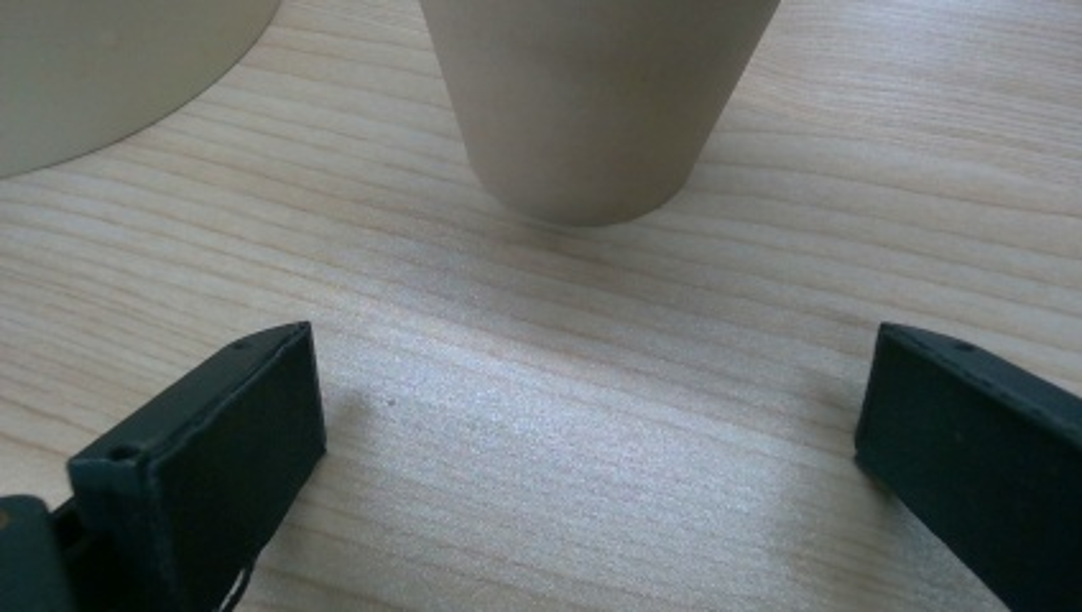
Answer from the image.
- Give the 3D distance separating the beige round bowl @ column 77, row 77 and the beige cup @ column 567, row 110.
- Looks like 10.7 cm.
